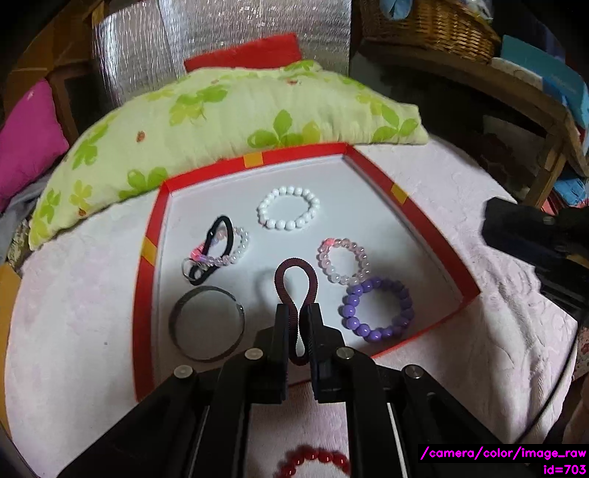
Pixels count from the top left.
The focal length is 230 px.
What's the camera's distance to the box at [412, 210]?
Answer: 209 millimeters
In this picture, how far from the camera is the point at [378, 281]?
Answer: 173 millimeters
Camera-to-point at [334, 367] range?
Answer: 76 millimeters
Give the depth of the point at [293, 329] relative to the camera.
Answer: 119 millimeters
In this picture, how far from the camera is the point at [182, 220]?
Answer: 237 millimeters
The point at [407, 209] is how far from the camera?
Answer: 217 millimeters
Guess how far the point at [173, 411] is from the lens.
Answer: 48 millimeters
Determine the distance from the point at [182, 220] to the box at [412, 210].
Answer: 254 millimeters
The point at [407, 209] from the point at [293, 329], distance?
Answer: 179 millimeters
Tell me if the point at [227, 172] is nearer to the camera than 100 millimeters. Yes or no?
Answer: no
